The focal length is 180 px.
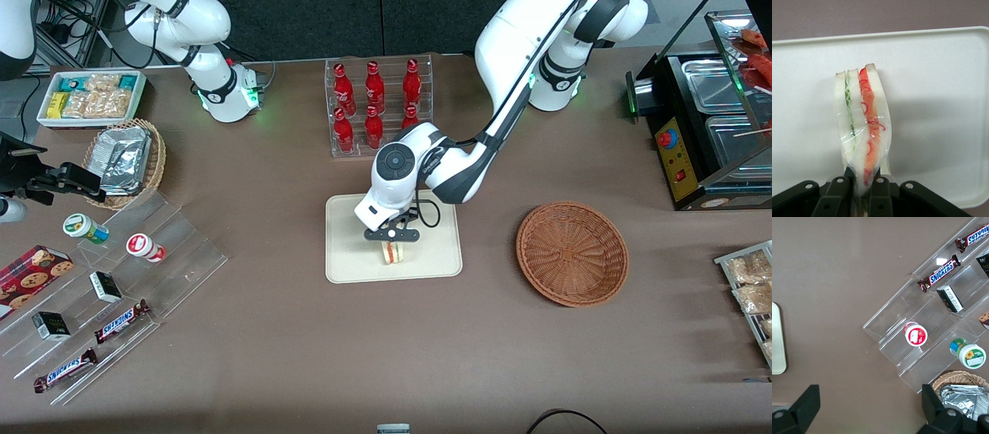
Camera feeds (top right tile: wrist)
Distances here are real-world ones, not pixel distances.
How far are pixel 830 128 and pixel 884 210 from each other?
180mm

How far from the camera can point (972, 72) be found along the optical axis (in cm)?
24.7

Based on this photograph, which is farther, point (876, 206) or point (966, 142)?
point (966, 142)

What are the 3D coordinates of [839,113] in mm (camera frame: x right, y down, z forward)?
(-35, 4, 150)

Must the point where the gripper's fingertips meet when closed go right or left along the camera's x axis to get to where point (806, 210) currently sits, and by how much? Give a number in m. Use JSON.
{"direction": "left", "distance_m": 0.031}

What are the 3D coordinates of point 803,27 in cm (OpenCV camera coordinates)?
(-9.7, -10.3, 22.1)

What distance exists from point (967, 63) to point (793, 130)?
259mm

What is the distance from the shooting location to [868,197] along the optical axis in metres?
0.112

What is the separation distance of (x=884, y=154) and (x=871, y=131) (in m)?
0.021

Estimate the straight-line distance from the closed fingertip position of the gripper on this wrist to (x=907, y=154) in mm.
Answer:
115

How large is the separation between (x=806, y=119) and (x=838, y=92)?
10.6 cm

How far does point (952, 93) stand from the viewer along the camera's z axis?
0.820 feet

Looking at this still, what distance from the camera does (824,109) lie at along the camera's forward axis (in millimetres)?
240

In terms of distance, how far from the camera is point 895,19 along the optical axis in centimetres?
22.7

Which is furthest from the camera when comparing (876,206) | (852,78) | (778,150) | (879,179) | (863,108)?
(778,150)

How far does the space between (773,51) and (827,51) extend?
0.067m

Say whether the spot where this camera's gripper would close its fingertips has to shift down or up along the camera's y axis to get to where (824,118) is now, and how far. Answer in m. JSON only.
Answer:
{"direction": "up", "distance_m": 0.041}

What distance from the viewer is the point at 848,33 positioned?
226mm

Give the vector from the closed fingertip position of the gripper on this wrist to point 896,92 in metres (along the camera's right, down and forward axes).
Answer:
(0.036, -0.077, 0.081)

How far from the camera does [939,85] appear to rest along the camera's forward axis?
246 mm

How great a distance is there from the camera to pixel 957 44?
23.8 centimetres

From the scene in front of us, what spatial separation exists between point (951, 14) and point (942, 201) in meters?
0.228

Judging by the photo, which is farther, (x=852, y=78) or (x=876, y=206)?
(x=852, y=78)

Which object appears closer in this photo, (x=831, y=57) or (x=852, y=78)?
(x=852, y=78)

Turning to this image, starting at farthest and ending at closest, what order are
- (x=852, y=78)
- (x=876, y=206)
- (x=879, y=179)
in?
(x=852, y=78) → (x=879, y=179) → (x=876, y=206)

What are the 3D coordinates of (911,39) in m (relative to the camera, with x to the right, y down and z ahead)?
(0.040, -0.091, 0.232)

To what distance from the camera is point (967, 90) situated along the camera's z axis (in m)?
0.251
